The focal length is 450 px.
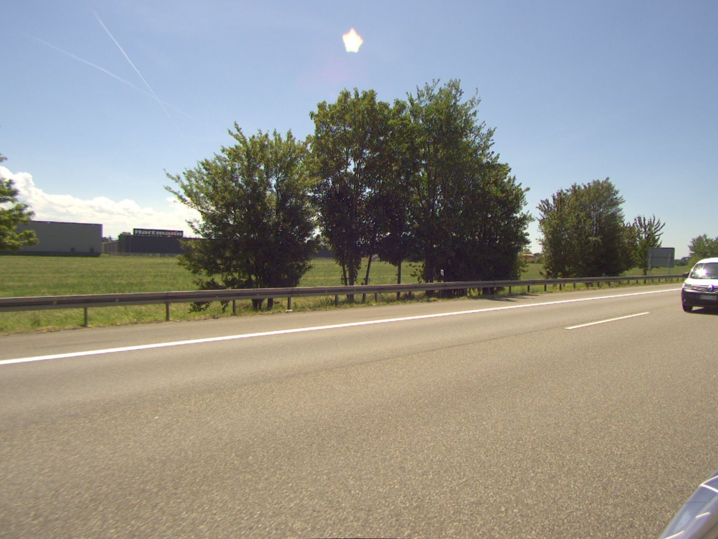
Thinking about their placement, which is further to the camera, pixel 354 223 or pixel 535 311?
pixel 354 223

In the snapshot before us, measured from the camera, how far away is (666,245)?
47.2 meters

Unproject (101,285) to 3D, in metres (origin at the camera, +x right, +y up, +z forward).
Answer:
(-22.72, -1.33, 39.20)

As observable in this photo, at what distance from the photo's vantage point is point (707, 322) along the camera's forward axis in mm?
11369

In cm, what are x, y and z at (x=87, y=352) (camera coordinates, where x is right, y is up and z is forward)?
(-483, -141, 792)

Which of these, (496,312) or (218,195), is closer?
(496,312)

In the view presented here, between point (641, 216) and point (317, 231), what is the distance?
5271 cm

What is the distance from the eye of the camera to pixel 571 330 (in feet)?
33.2

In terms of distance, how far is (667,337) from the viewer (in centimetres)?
924

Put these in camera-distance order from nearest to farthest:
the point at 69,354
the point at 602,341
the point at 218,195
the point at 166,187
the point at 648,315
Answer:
1. the point at 69,354
2. the point at 602,341
3. the point at 648,315
4. the point at 218,195
5. the point at 166,187

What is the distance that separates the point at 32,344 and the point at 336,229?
1518 centimetres

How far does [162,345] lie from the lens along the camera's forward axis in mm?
8611

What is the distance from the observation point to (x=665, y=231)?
2141 inches

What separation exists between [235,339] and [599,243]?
138 feet

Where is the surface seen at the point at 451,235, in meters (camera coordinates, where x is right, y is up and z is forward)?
(5.56, 1.98, 26.85)

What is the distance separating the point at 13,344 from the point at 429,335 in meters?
8.03

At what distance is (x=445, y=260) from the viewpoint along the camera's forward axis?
26.6 m

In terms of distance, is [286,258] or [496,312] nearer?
[496,312]

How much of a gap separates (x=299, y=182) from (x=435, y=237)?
936cm

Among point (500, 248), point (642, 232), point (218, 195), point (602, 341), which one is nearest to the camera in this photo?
point (602, 341)

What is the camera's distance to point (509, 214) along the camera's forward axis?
97.7ft

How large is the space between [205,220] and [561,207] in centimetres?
3048

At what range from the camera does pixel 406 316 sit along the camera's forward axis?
12755mm
